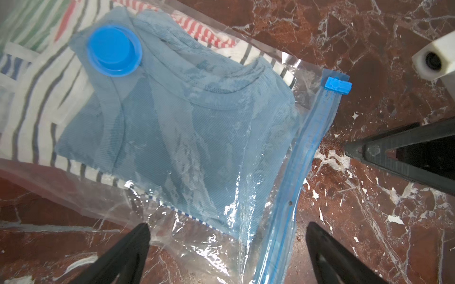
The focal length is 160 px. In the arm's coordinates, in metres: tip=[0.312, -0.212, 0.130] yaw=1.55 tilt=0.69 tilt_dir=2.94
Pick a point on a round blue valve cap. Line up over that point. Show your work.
Round blue valve cap: at (113, 51)
Going straight down, the gripper lands at: (213, 201)
Gap right in the image ≈ -0.106 m
Gap up in the image ≈ 0.144 m
Image right, in the arm's axes = (cos(yaw), sin(yaw)) = (cos(1.55), sin(1.55)) = (0.021, 1.000)
Image up, in the arm's axes = (-sin(yaw), cos(yaw)) = (-1.000, 0.021)
Move = gap right · image right + gap up · image up = -0.106 · (0.021, 1.000) + 0.144 · (-1.000, 0.021) = (-0.146, -0.103) m
New position = tip + move = (0.312, -0.212) + (-0.146, -0.103) = (0.166, -0.315) m
Length of the move = √((-0.146)² + (-0.103)²) = 0.179 m
Lined up already (within 0.02 m)? 0.179 ≥ 0.02, so no
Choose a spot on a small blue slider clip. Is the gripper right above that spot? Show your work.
Small blue slider clip: at (338, 85)
Going straight down, the gripper lands at: (213, 201)
Gap right in the image ≈ 0.156 m
Gap up in the image ≈ 0.137 m
Image right, in the arm's axes = (cos(yaw), sin(yaw)) = (cos(1.55), sin(1.55)) = (0.021, 1.000)
Image up, in the arm's axes = (-sin(yaw), cos(yaw)) = (-1.000, 0.021)
Move = gap right · image right + gap up · image up = 0.156 · (0.021, 1.000) + 0.137 · (-1.000, 0.021) = (-0.134, 0.159) m
New position = tip + move = (0.312, -0.212) + (-0.134, 0.159) = (0.178, -0.053) m
Length of the move = √((-0.134)² + 0.159²) = 0.208 m
Lined up (within 0.02 m)? 0.208 ≥ 0.02, so no
